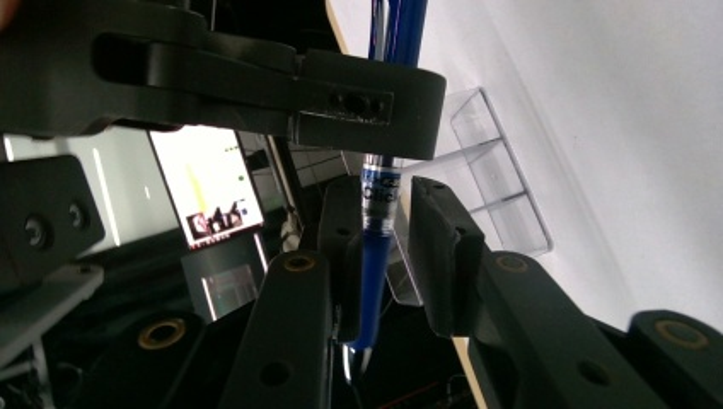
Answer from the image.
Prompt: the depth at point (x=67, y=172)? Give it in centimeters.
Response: Close to 12.2 cm.

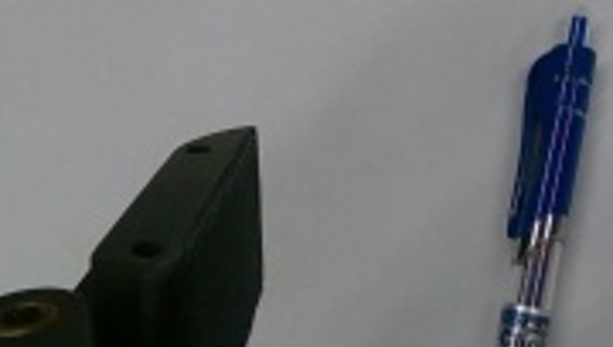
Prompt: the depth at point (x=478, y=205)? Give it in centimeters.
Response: Close to 18.7 cm.

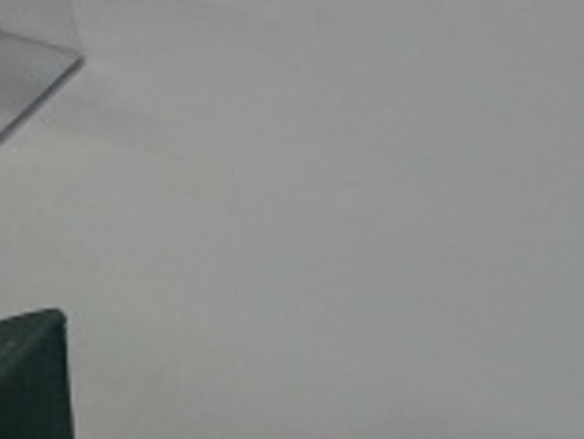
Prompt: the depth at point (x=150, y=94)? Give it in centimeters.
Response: Close to 29.4 cm.

